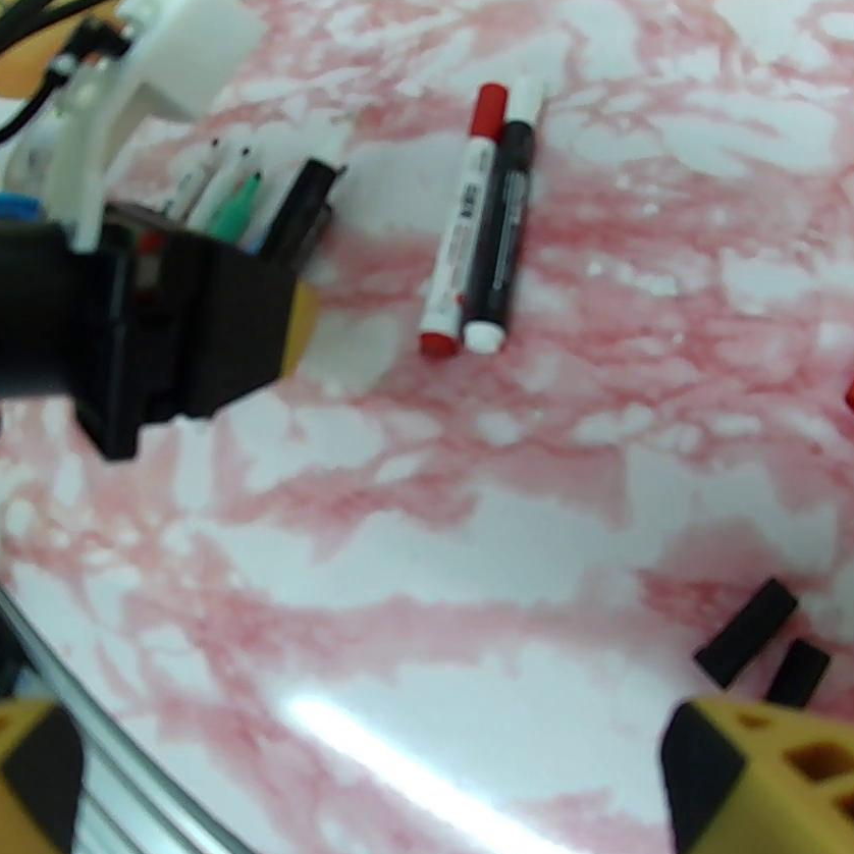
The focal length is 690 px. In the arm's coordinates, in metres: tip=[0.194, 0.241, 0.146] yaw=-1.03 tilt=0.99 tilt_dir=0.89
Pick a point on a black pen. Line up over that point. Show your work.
Black pen: at (496, 259)
Going straight down, the gripper lands at: (578, 722)
Error right in the picture ≈ -0.009 m
Error up in the picture ≈ 0.177 m
Picture right, in the arm's axes = (cos(yaw), sin(yaw)) = (cos(-1.03), sin(-1.03)) = (0.515, -0.857)
Picture up, in the arm's axes = (-sin(yaw), cos(yaw)) = (0.857, 0.515)
Move = error right * picture right + error up * picture up = -0.009 * (0.515, -0.857) + 0.177 * (0.857, 0.515) = (0.147, 0.099) m
New position = tip + move = (0.194, 0.241) + (0.147, 0.099) = (0.341, 0.340) m
Length of the move = sqrt(0.147^2 + 0.099^2) = 0.177 m
Lined up to begin with (within 0.02 m)? 0.177 >= 0.02, so no
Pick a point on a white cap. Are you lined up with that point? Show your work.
White cap: at (528, 93)
Going straight down, the gripper lands at: (578, 722)
Error right in the picture ≈ 0.021 m, after correcting for the viewing angle (in raw pixels, the point is left of the landing spot)
Error up in the picture ≈ 0.271 m
Picture right, in the arm's axes = (cos(yaw), sin(yaw)) = (cos(-1.03), sin(-1.03)) = (0.515, -0.857)
Picture up, in the arm's axes = (-sin(yaw), cos(yaw)) = (0.857, 0.515)
Move = error right * picture right + error up * picture up = 0.021 * (0.515, -0.857) + 0.271 * (0.857, 0.515) = (0.243, 0.122) m
New position = tip + move = (0.194, 0.241) + (0.243, 0.122) = (0.437, 0.363) m
Length of the move = sqrt(0.243^2 + 0.122^2) = 0.272 m
Lined up (within 0.02 m)? 0.272 >= 0.02, so no
